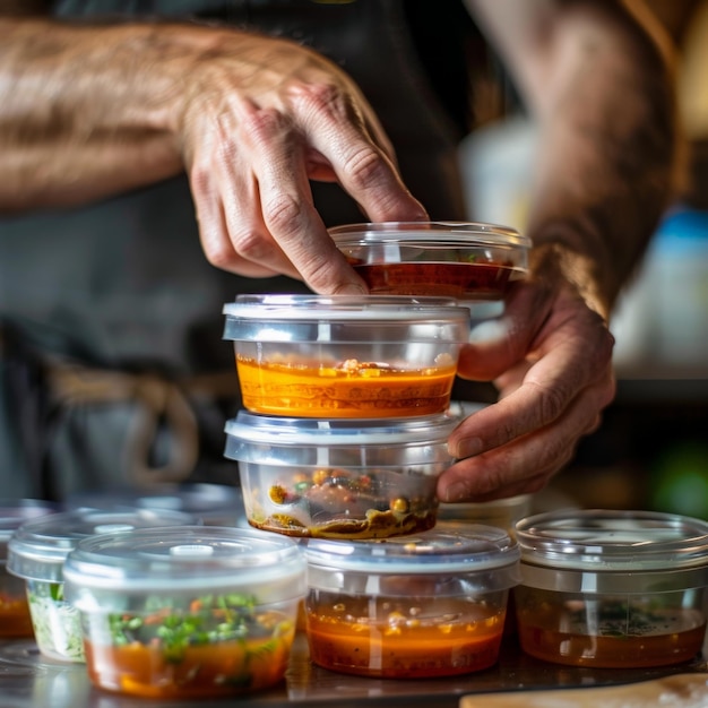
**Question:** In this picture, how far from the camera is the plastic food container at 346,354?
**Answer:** The depth is 74.3 cm.

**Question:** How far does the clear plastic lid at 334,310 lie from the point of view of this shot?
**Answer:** About 73.7 cm from the camera.

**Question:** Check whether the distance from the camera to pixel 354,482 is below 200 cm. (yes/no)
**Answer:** yes

